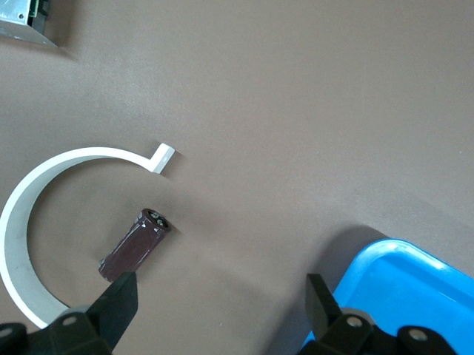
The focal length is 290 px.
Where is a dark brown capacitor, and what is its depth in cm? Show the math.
Position in the image: (150, 228)
Edges: (107, 280), (160, 215)
Span in the image = √((160 - 107)² + (280 - 215)²) = 84 px
Physical span ≈ 6.5 cm
Depth = focal length · physical span / span in the image = 290 · 6.5 / 84 = 22.4 cm
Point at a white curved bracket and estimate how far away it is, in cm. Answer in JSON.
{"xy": [40, 306], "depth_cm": 23.9}
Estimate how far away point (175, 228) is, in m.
0.253
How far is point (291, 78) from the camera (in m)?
0.250
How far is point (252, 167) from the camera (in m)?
0.253
